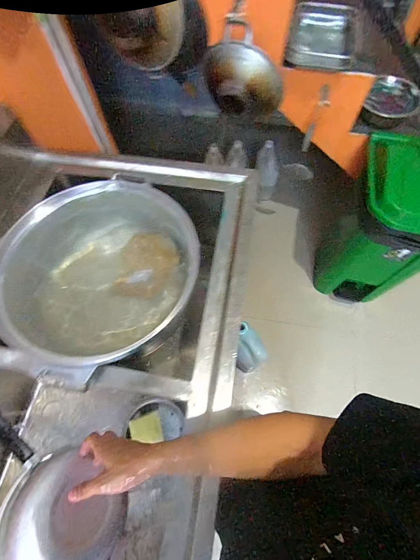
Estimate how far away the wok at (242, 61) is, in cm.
85.4
